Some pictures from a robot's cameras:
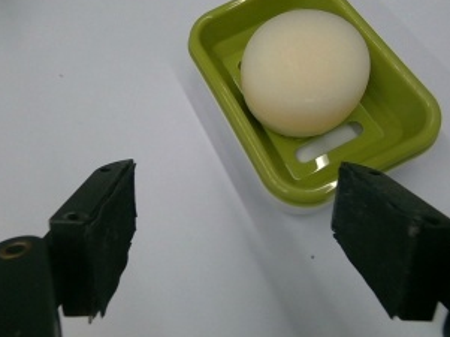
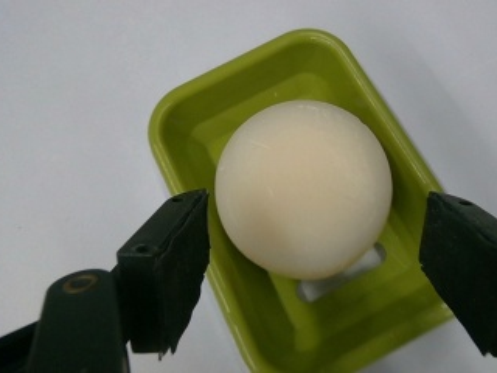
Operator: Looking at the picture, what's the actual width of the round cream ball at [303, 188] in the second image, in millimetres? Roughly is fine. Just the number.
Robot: 64
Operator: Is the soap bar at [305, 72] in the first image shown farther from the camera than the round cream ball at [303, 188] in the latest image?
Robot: yes
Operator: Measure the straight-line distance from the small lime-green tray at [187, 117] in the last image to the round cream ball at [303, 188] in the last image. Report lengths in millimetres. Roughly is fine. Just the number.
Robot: 68
